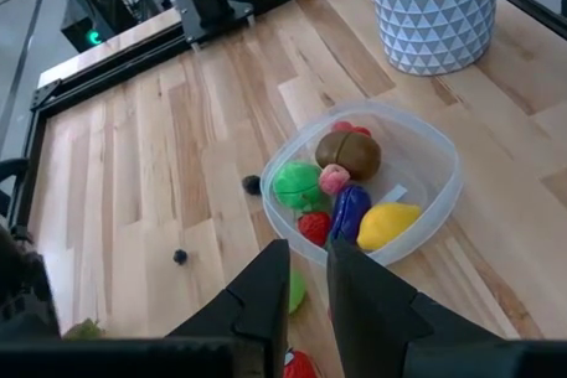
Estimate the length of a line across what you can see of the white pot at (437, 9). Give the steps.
Real size: about 12.2 cm
Opposite edges: (379, 19), (493, 19)
Apparent size = 493 - 379 = 114 px
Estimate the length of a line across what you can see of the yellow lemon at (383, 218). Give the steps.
Real size: about 3.2 cm
Opposite edges: (374, 206), (395, 236)
Apparent size = sqrt((395 - 374)^2 + (236 - 206)^2) = 37 px
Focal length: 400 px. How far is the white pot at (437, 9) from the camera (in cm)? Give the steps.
Depth = focal length * real size / apparent size = 400 * 12.2 / 114 = 42.8 cm
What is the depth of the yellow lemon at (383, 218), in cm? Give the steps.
Depth = focal length * real size / apparent size = 400 * 3.2 / 37 = 34.6 cm
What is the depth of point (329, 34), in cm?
59.5
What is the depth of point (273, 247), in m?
0.100
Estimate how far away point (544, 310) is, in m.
0.303
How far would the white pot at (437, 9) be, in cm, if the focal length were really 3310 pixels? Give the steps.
Depth = focal length * real size / apparent size = 3310 * 12.2 / 114 = 354.2 cm
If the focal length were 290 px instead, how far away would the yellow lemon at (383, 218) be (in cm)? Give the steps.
Depth = focal length * real size / apparent size = 290 * 3.2 / 37 = 25.1 cm
